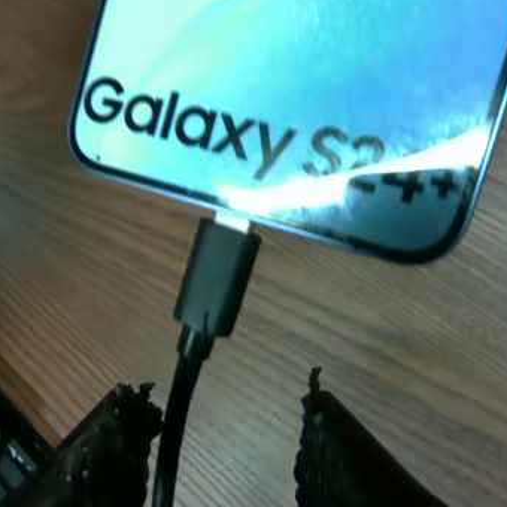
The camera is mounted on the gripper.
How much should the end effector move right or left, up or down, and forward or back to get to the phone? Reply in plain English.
1.1 cm to the right, 5.9 cm up and 1.3 cm forward to reach the phone.

